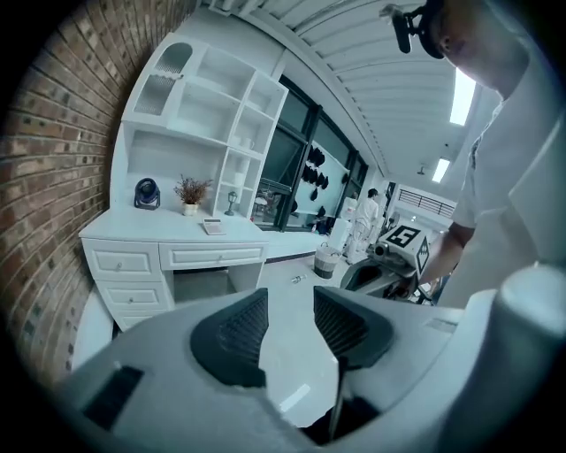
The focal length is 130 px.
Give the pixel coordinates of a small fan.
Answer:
[148,193]

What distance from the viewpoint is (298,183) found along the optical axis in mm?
2018

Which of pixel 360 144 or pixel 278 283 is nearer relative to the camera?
pixel 278 283

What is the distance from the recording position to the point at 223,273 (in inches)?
56.31

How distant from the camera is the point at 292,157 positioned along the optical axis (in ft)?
6.28

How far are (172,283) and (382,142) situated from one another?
422.6 cm

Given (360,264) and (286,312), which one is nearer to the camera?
(360,264)

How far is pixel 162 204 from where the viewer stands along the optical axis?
2.612ft

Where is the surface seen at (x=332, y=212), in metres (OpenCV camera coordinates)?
(1.113, -0.304, 3.103)

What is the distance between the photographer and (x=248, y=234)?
0.80m

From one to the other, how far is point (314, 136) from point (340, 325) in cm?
253.5

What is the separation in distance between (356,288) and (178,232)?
74.0 centimetres

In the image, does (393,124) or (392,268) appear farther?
(393,124)

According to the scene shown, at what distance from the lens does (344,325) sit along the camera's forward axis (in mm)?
72

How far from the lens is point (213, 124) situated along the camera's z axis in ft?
2.73

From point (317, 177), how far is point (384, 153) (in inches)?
88.62

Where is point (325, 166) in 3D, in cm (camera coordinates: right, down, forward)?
(75.7, -113.4, 240.2)

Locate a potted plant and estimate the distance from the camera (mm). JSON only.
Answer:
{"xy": [191, 191], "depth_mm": 730}

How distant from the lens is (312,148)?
2.03 metres
